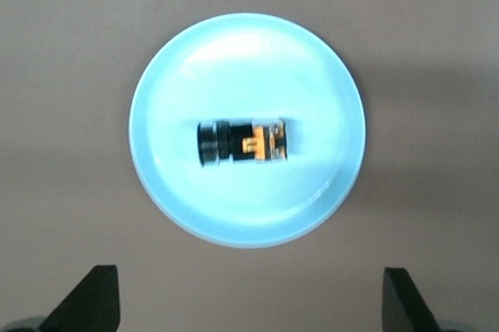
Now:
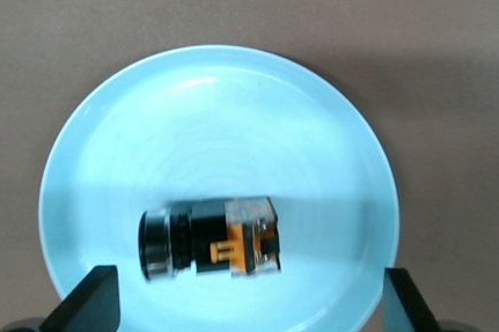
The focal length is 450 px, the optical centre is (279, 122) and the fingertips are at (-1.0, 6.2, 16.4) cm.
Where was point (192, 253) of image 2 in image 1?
[231, 147]
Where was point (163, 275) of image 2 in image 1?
[212, 163]
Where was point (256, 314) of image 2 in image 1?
[271, 194]
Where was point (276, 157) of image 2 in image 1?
[287, 92]
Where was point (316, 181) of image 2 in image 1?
[312, 107]
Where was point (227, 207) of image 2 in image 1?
[253, 120]
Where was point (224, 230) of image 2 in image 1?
[251, 131]
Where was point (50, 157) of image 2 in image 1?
[137, 88]
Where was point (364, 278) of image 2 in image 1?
[342, 174]
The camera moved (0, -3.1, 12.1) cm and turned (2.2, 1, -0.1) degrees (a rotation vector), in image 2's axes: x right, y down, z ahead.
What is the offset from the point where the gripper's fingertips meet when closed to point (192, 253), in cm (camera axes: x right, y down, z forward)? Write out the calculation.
Match in image 1: (231, 147)
Lens distortion: small
With the camera's turn undone = (231, 147) rotated by (-2.2, -1, 0.1) degrees = (223, 164)
Parallax in y = 164 - 253 = -89 px
Pixels from centre = 164 - 122 = 42 px
Depth = (focal length * move down - pixels from centre * move ahead) / parallax = (450 * (-3.1) - 42 * 12.1) / (-89) = (-1395 - 508.2) / (-89) = -1903.2 / (-89) = 21.4 cm
Right of the camera = (x - centre x) * depth / focal length = (192 - 279) * 21.4 / 450 = -4.1 cm
Down from the camera = (y - centre y) * depth / focal length = (253 - 122) * 21.4 / 450 = 6.2 cm
From the fingertips = (right, down, depth) - fingertips = (-4.1, 6.2, 21.4) - (-1.0, 6.2, 16.4) = (-3.1, 0.0, 5.0) cm
Is that point where the fingertips would close? no
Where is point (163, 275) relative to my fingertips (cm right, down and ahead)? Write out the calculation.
Match in image 1: (212, 163)
Lens distortion: small
With the camera's turn undone = (212, 163) rotated by (-2.2, -1, 0.1) degrees = (204, 181)
Parallax in y = 181 - 275 = -94 px
Pixels from centre = 181 - 122 = 59 px
Depth = (focal length * move down - pixels from centre * move ahead) / parallax = (450 * (-3.1) - 59 * 12.1) / (-94) = (-1395 - 713.9) / (-94) = -2108.9 / (-94) = 22.4 cm
Right of the camera = (x - centre x) * depth / focal length = (163 - 279) * 22.4 / 450 = -5.8 cm
Down from the camera = (y - centre y) * depth / focal length = (275 - 122) * 22.4 / 450 = 7.6 cm
From the fingertips = (right, down, depth) - fingertips = (-5.8, 7.6, 22.4) - (-1.0, 6.2, 16.4) = (-4.8, 1.4, 6.0) cm
Is that point where the fingertips would close? no
